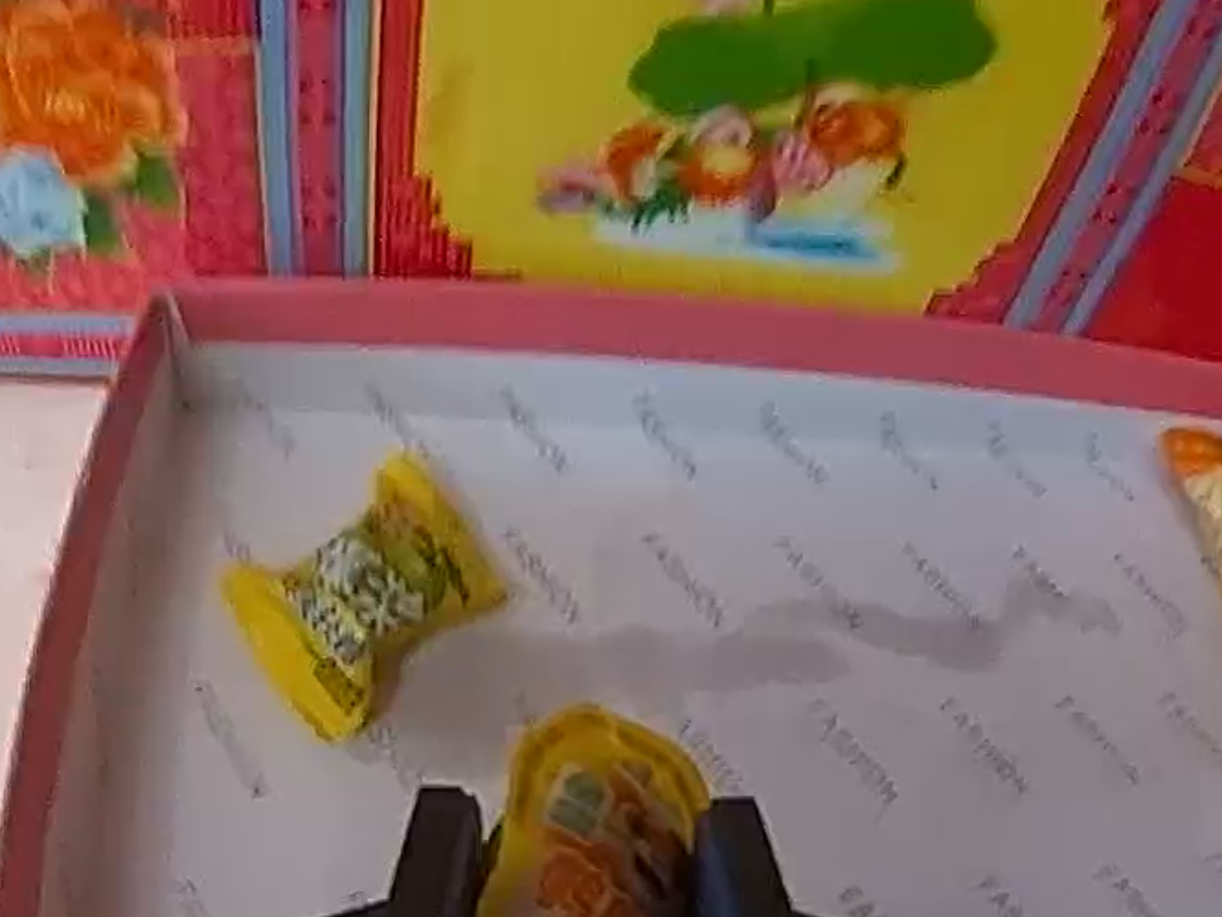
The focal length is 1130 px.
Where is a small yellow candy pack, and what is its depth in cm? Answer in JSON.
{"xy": [362, 598], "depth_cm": 17.6}
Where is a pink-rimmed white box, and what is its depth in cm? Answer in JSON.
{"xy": [68, 677], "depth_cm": 15.8}
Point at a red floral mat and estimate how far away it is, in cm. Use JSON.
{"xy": [730, 15], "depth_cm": 16.6}
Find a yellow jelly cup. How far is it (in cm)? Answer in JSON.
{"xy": [596, 901], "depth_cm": 10.8}
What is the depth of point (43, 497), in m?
0.20
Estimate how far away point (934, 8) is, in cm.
16.4
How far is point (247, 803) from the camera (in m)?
0.17
